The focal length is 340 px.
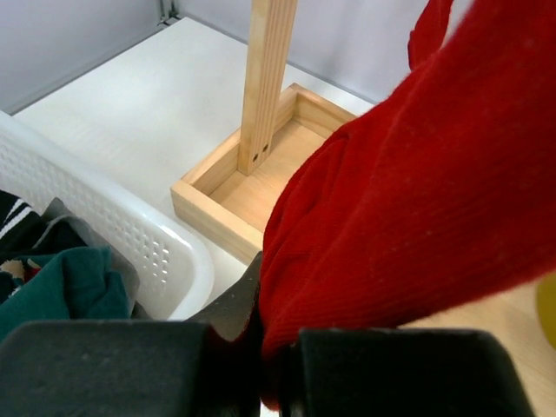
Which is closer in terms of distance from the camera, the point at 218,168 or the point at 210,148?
the point at 218,168

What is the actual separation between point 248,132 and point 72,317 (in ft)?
0.786

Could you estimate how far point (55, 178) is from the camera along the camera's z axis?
0.289m

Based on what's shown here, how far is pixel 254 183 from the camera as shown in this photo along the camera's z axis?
0.417 m

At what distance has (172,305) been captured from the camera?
0.961ft

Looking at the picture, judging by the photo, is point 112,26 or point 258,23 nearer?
point 258,23

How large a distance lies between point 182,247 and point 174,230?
1.4 centimetres

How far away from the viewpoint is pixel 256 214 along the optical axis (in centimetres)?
39.3

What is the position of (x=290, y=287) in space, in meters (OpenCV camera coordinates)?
(0.003, 0.019, 0.082)

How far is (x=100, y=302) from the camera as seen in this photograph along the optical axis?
0.706ft

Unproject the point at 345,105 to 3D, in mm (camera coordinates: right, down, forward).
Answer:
(106, -167, 537)

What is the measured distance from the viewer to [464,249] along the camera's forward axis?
46 millimetres

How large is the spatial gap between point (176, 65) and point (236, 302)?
0.532 m

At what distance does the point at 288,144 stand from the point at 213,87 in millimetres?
158

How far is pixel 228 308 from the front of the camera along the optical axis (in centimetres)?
8.5

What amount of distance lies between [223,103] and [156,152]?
0.429ft

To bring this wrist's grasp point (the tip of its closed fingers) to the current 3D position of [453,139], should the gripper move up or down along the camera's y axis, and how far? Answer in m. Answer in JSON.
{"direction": "up", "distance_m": 0.030}

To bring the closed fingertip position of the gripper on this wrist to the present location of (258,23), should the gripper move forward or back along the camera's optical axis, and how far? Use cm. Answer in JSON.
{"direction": "forward", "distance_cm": 11.9}

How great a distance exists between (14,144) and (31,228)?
0.079 metres

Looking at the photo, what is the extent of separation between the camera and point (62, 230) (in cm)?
27.6

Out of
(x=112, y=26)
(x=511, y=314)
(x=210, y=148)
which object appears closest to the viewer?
(x=511, y=314)

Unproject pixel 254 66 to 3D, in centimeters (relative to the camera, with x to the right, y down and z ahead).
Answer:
(-2.0, -12.8, 30.0)

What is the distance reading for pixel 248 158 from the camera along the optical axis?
0.397m

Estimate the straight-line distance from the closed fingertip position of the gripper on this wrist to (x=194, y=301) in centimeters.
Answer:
10.3

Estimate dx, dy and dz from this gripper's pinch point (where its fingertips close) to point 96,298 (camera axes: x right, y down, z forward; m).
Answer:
(-0.111, 0.035, 0.064)

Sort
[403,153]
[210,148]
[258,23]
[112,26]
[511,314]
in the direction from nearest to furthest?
[403,153] → [258,23] → [511,314] → [210,148] → [112,26]

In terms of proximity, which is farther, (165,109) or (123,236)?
(165,109)
